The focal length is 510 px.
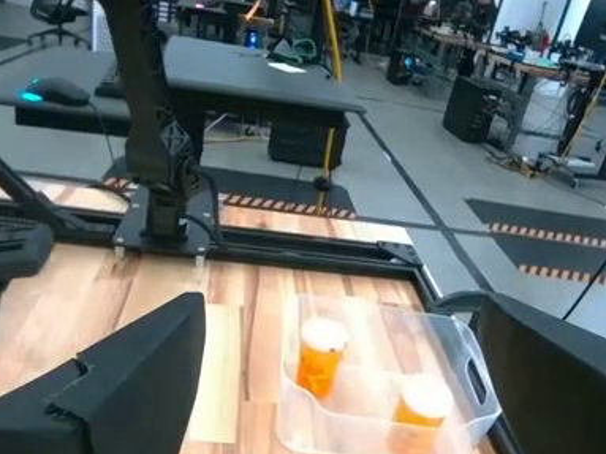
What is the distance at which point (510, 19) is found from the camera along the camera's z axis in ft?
16.50

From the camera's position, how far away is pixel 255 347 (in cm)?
57.2

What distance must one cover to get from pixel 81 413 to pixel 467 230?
316.6 centimetres

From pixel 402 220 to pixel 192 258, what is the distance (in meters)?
2.46

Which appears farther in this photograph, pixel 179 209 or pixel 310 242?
pixel 310 242

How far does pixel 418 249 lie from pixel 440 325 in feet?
7.33

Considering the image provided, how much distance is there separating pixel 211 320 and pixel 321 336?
0.533 feet

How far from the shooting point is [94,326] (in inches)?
21.81

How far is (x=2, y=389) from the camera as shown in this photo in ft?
1.50

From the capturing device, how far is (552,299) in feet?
8.22

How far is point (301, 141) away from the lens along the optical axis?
337.4 cm

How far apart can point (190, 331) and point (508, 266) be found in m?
2.87

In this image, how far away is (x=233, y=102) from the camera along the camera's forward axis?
1069mm

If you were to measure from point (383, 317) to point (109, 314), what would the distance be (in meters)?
0.31

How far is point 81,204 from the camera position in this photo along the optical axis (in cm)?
77.8

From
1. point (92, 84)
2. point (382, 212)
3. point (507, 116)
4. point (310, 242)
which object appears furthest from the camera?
point (507, 116)

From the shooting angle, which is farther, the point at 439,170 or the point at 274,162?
the point at 439,170

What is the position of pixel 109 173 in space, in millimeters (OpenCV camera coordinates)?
(-1067, -297, 2819)

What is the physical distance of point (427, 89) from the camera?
5933 millimetres

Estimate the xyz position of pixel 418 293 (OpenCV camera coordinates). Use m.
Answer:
(0.165, 0.095, 0.735)

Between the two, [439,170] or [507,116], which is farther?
[507,116]

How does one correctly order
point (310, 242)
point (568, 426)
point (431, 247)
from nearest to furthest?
point (568, 426) < point (310, 242) < point (431, 247)

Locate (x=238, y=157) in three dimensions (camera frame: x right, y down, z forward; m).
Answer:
(-0.433, -0.463, 3.409)
